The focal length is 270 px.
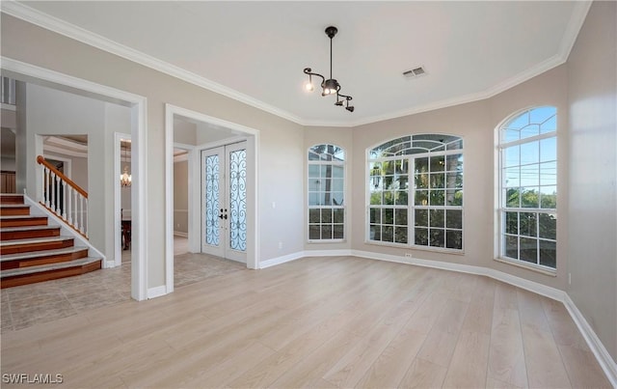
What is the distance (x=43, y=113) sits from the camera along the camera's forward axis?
5109 millimetres

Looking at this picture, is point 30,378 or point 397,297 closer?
point 30,378

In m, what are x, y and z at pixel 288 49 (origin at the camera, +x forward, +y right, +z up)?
(3.07, -0.23, 1.67)

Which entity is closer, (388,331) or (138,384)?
(138,384)

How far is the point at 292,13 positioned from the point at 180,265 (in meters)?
4.46

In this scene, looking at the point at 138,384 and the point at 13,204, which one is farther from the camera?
the point at 13,204

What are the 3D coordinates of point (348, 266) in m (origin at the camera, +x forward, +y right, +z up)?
(4.89, 0.74, -1.33)

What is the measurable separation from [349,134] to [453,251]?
3.13m

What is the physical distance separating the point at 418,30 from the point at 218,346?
140 inches

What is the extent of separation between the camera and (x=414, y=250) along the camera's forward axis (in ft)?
16.7

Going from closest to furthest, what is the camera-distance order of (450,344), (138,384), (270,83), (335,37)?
(138,384), (450,344), (335,37), (270,83)

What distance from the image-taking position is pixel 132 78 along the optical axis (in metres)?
3.16

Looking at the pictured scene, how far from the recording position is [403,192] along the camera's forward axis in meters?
5.34

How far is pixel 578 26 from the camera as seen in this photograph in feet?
8.47

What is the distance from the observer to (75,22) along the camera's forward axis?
2.62 m

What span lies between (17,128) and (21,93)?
2.37ft

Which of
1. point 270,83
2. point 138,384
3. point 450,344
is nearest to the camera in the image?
point 138,384

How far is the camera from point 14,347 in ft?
7.20

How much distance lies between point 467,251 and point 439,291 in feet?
4.50

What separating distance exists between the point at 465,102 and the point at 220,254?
5492 millimetres

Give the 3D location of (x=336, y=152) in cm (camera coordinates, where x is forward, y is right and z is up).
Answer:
(598, 64, 96)

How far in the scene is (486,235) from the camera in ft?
14.2

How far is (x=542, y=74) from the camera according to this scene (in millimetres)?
3484
